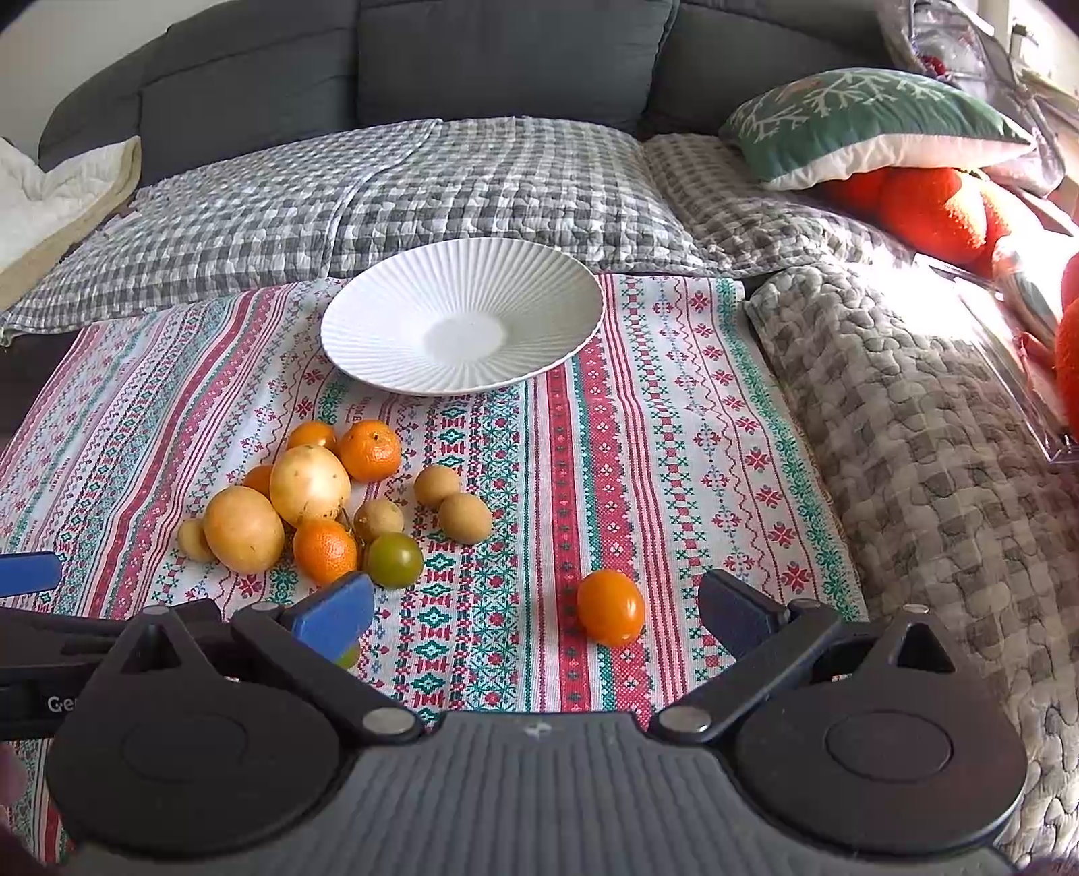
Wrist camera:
### Is the green cushion nearer the camera than the orange tomato, or is it the reverse?
The orange tomato.

### The white ribbed plate at (462, 316) to the grey sofa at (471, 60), how far?
63.6cm.

### teleop here, will the orange tomato fit between the pads at 6cm open?
Yes.

### what is distance of the white ribbed plate to the camera
39.8cm.

